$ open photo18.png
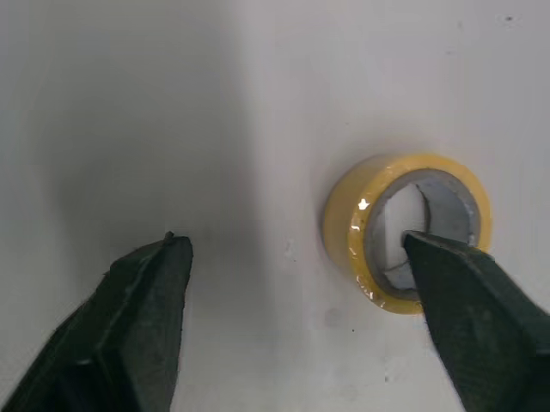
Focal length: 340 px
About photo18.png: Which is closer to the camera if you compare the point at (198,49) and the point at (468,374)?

the point at (468,374)

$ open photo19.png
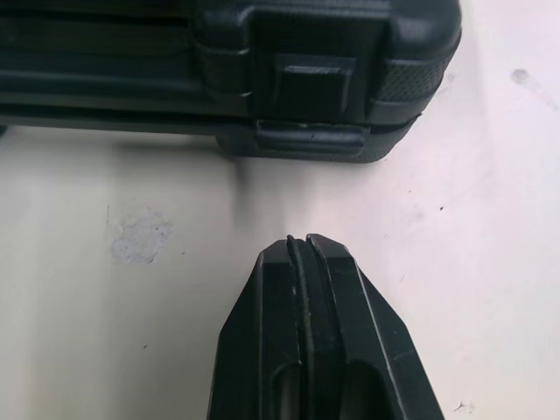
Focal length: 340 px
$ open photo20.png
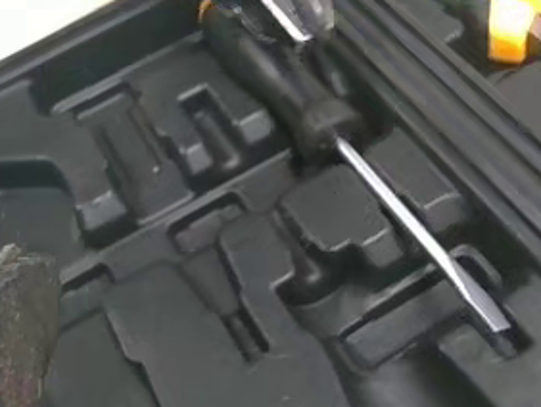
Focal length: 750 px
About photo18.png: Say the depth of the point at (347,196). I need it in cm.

about 10.0 cm

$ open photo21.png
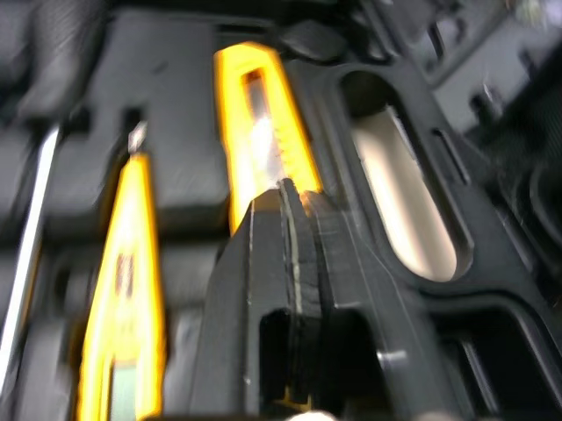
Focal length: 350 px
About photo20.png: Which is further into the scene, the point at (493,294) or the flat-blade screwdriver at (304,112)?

the flat-blade screwdriver at (304,112)

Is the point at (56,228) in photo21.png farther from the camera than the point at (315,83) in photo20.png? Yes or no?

no

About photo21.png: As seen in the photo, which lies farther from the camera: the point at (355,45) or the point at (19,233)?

the point at (355,45)

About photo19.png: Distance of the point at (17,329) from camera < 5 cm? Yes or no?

no

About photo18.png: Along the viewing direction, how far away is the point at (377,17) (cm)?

about 10.5 cm

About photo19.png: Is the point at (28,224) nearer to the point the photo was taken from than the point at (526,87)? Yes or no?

yes

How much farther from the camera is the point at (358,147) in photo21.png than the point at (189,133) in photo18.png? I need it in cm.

2.4 cm

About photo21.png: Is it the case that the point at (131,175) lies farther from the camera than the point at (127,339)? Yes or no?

yes

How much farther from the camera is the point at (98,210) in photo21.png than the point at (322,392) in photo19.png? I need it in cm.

3.6 cm

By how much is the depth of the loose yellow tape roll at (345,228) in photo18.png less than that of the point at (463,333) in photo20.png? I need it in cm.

8.5 cm

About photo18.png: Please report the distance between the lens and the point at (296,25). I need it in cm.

about 9.9 cm

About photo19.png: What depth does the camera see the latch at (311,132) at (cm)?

about 9.2 cm

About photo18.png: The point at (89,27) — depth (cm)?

about 8.5 cm

